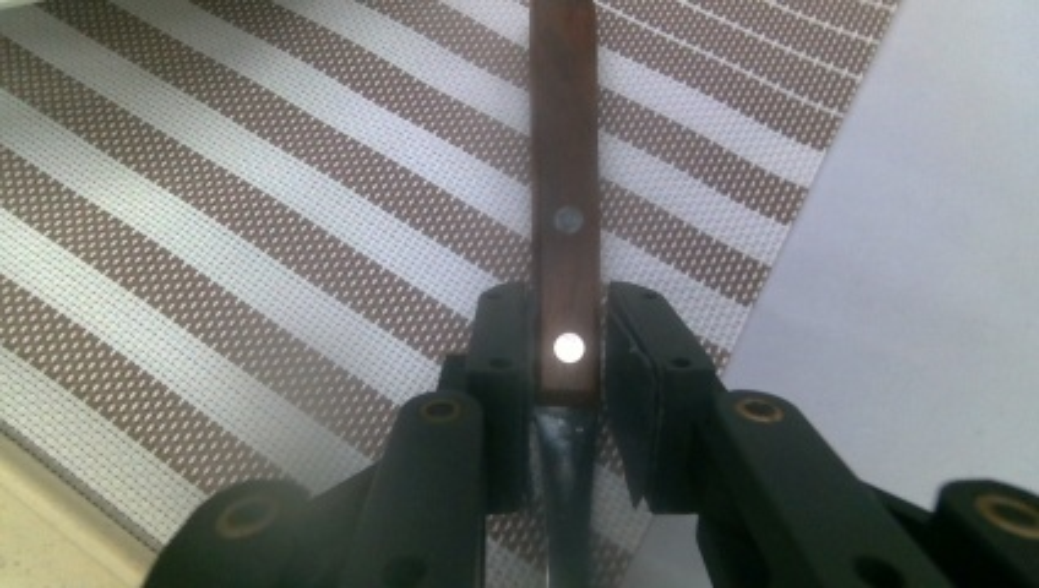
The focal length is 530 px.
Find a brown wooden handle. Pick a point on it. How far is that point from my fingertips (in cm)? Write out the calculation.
Where the fingertips would meet: pixel (560, 324), depth ≈ 11.2 cm
Brown wooden handle: pixel (564, 84), depth ≈ 10.8 cm
Forward = object depth - fingertip depth = 10.8 - 11.2 = -0.4 cm
Right of the fingertips ≈ 0.1 cm
Down from the fingertips ≈ -4.9 cm
Straight-line distance = √(forward² + right² + down²) = √((-0.4)² + 0.1² + (-4.9)²) = 4.9 cm
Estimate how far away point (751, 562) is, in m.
0.059
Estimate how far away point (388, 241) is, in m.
0.119
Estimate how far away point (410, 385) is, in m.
0.110
